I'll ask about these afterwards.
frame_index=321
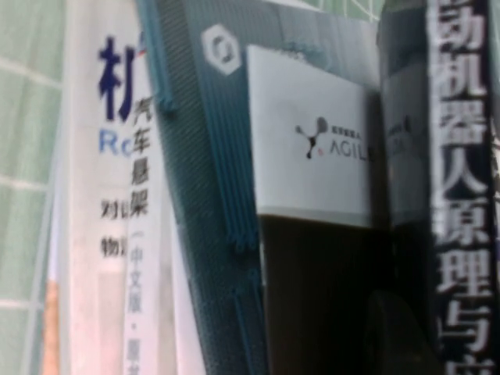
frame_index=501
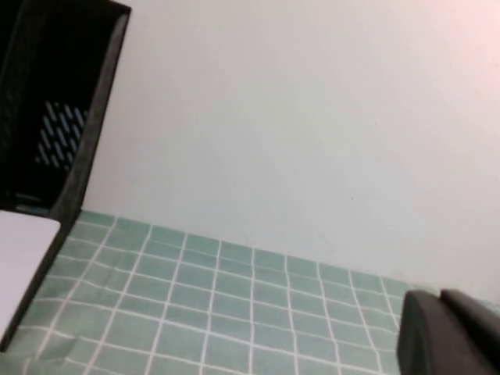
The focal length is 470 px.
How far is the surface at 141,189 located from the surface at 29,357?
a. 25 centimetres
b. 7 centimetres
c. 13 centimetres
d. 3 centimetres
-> a
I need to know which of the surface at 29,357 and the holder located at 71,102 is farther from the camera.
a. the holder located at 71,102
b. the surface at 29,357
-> a
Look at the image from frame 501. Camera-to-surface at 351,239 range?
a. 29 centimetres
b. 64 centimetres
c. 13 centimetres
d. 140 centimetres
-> b
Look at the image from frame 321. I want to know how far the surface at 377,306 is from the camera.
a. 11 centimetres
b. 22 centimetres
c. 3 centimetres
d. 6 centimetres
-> a
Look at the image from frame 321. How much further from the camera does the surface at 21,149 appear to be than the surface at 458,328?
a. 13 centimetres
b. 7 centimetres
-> a
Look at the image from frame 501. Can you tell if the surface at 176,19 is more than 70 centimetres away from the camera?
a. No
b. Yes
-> a
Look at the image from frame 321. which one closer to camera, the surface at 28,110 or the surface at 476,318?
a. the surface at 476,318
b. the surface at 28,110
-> a
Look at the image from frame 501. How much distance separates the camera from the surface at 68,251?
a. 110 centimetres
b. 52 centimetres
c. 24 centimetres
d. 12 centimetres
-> b
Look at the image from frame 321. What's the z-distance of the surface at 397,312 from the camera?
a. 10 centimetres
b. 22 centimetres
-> a
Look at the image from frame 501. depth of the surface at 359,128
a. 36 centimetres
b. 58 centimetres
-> b
